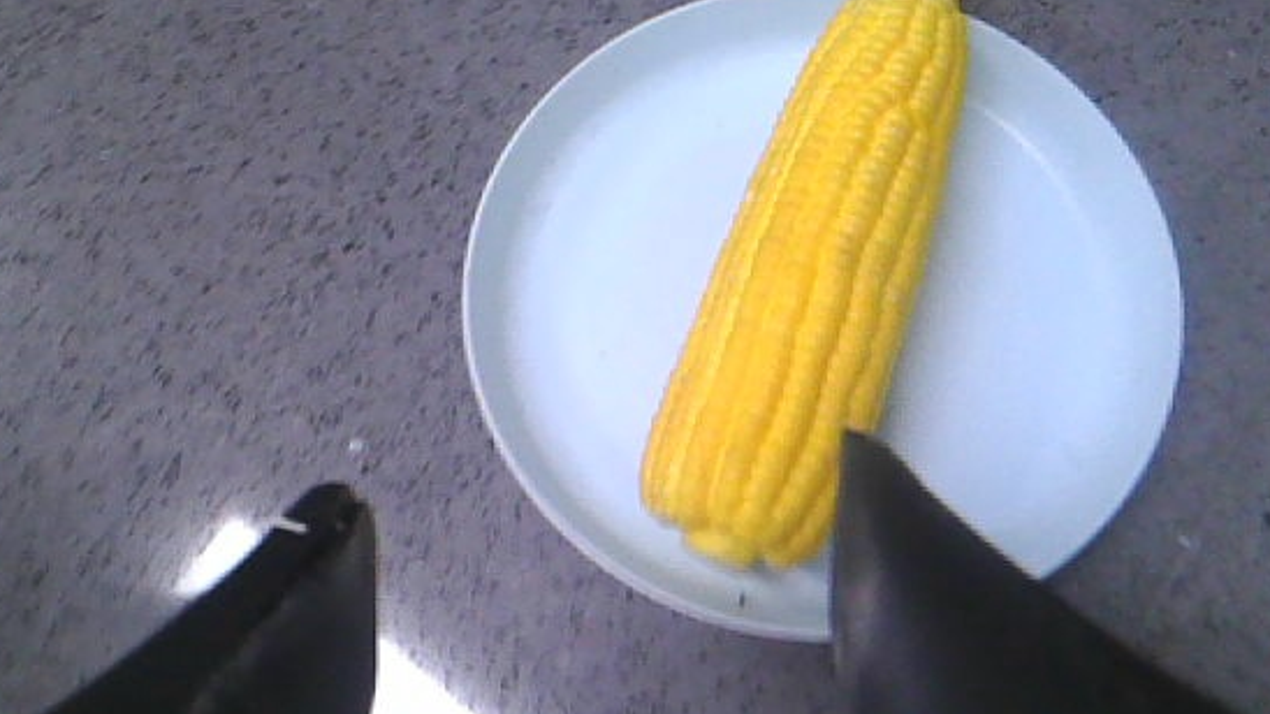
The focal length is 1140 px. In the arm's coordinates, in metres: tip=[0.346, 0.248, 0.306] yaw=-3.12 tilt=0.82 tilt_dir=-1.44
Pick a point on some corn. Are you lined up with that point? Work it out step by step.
Corn: pixel (793, 344)
Going straight down, the gripper lands at: (710, 708)
Error right in the image ≈ 0.027 m
Error up in the image ≈ 0.076 m
Image right, in the arm's axes = (cos(yaw), sin(yaw)) = (cos(-3.12), sin(-3.12)) = (-1.000, -0.022)
Image up, in the arm's axes = (-sin(yaw), cos(yaw)) = (0.022, -1.000)
Move = error right × image right + error up × image up = 0.027 × (-1.000, -0.022) + 0.076 × (0.022, -1.000) = (-0.025, -0.077) m
Goal = tip + move = (0.346, 0.248) + (-0.025, -0.077) = (0.321, 0.171) m
Distance to move = √((-0.025)² + (-0.077)²) = 0.081 m
Lined up (within 0.02 m)? 0.081 ≥ 0.02, so no
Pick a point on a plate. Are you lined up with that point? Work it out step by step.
Plate: pixel (1030, 397)
Going straight down, the gripper lands at: (710, 708)
Error right in the image ≈ 0.088 m
Error up in the image ≈ 0.073 m
Image right, in the arm's axes = (cos(yaw), sin(yaw)) = (cos(-3.12), sin(-3.12)) = (-1.000, -0.022)
Image up, in the arm's axes = (-sin(yaw), cos(yaw)) = (0.022, -1.000)
Move = error right × image right + error up × image up = 0.088 × (-1.000, -0.022) + 0.073 × (0.022, -1.000) = (-0.086, -0.075) m
Goal = tip + move = (0.346, 0.248) + (-0.086, -0.075) = (0.260, 0.173) m
Distance to move = √((-0.086)² + (-0.075)²) = 0.114 m
Lined up (within 0.02 m)? 0.114 ≥ 0.02, so no
